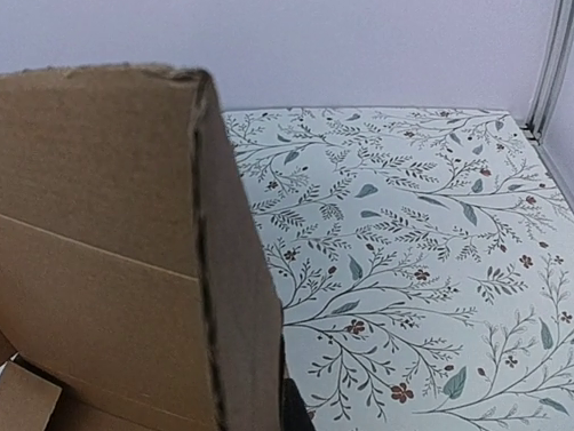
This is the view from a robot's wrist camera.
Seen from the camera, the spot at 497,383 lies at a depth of 29.1 cm.
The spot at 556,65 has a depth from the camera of 48.8 cm.
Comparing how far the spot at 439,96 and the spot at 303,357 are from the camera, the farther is the spot at 439,96.
